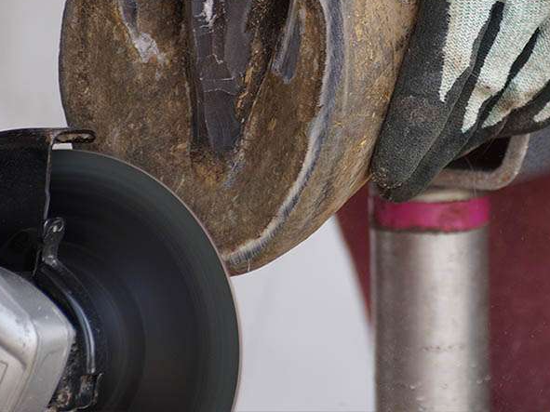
* **the pink tape on pole at pixel (431, 215)–the spot at pixel (0, 325) distance (meters):** 0.227
* **distance from camera to the pink tape on pole (meters):** 0.585
* **the spot at pixel (257, 217) vs the spot at pixel (283, 331) closest:** spot at pixel (257, 217)
* **estimated 3D distance, the spot at pixel (201, 274) to the spot at pixel (257, 217) (meters):** 0.024
* **the spot at pixel (201, 274) distance from lens (meters):** 0.444
* **camera range to the spot at pixel (0, 325) (meters):** 0.402
